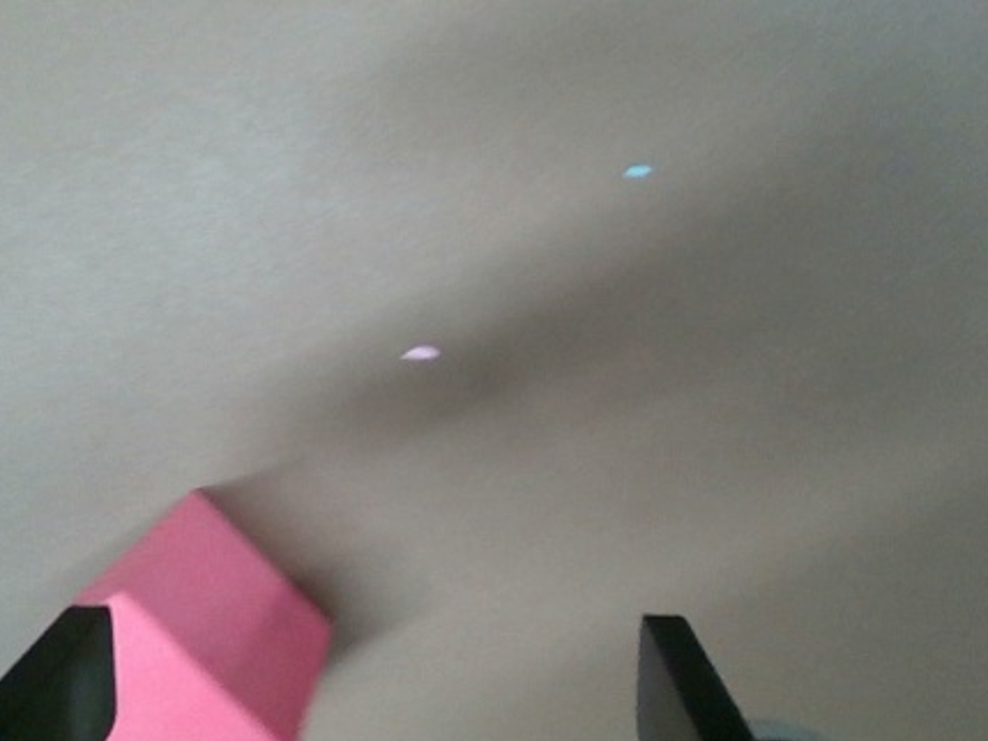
**Straight-line distance, gripper fingertips to the pink block, in centimetres?**
The distance from the fingertips to the pink block is 7.5 centimeters.

